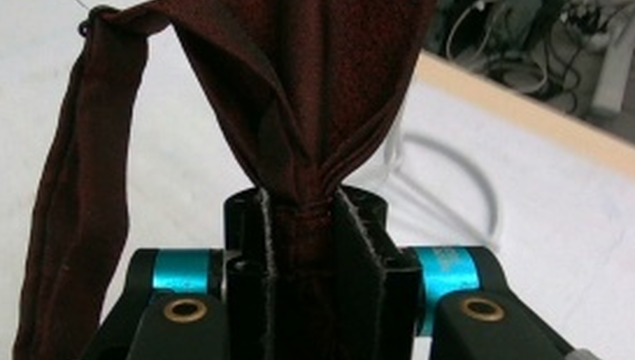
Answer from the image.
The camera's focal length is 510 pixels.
> is the spot at (575, 26) behind the spot at (573, 219) depth-wise
yes
> what is distance of the spot at (494, 49) to the camera
In m, please. Leave out the unit.
1.81
> Distance of the spot at (80, 154) from the lens? In m, please. Leave out the unit.
0.12
> how far away is the spot at (350, 77) from the camera in this shot
In m, please. Leave out the unit.
0.11
> Camera distance of the spot at (445, 145)? In m, please. Leave out the unit.
0.37
> What's the depth of the spot at (547, 198) in this frame? In m, please. Leave out the unit.
0.35
